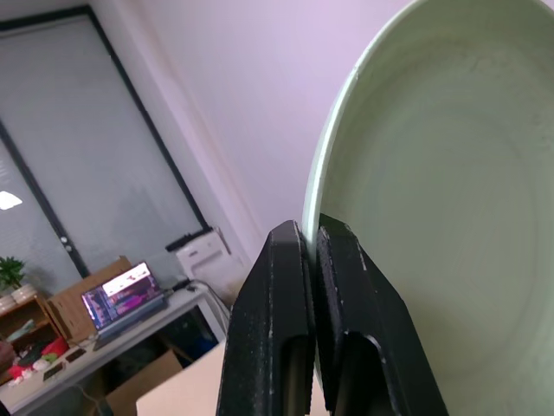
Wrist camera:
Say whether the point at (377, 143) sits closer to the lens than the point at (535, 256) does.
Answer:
yes
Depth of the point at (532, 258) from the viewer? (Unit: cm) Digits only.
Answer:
14.8
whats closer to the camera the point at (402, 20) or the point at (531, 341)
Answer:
point at (402, 20)
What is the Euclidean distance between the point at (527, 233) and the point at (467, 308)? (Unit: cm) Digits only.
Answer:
4.8
